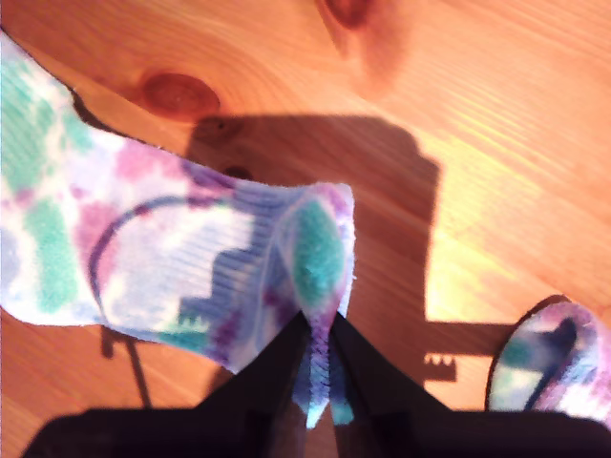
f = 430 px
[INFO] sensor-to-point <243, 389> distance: 8.4cm
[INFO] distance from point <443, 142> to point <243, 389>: 12.7cm
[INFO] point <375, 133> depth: 17.5cm
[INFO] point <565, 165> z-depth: 16.7cm
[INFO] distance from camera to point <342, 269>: 11.9cm
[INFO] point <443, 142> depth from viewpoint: 17.2cm
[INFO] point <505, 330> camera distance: 17.0cm
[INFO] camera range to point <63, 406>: 19.2cm
